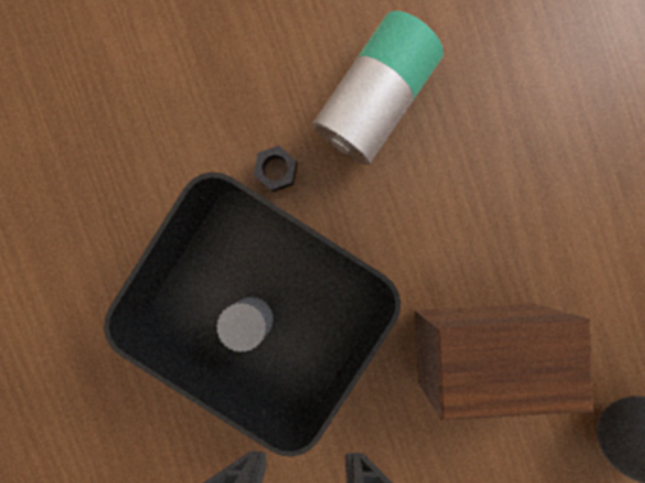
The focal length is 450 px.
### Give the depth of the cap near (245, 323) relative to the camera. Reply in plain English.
From where the picture was taken, the cap near (245, 323) is about 8.0 inches away.

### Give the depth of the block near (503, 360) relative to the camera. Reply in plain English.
From where the picture was taken, the block near (503, 360) is about 6.9 inches away.

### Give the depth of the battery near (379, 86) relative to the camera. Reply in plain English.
From where the picture was taken, the battery near (379, 86) is about 7.8 inches away.

